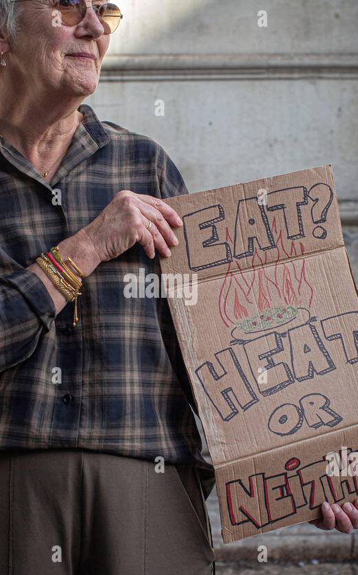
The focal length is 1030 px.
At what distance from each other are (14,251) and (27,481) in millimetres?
429

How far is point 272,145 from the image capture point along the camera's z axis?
15.6 ft

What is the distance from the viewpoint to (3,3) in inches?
78.7

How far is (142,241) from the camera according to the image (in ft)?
6.23

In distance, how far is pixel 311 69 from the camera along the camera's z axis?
4.74 metres

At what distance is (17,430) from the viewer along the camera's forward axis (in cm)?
187

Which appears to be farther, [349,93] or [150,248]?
[349,93]

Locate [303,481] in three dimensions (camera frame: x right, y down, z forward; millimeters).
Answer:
(239, 372, 1979)

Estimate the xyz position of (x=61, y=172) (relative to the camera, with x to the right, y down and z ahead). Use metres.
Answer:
(-0.23, -0.22, 2.01)

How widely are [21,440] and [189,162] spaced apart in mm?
3042

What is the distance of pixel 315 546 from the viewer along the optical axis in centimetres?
450

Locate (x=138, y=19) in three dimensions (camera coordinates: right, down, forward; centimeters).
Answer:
(-19, -122, 474)

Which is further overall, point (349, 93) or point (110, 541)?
point (349, 93)

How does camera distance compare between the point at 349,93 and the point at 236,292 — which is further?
the point at 349,93

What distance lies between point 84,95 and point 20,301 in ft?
1.51

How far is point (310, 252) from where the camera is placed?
2.03 metres

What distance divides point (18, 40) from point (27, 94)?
4.1 inches

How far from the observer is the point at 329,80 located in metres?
4.76

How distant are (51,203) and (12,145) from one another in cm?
15

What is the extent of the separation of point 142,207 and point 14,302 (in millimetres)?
297

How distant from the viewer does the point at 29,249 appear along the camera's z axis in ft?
6.36
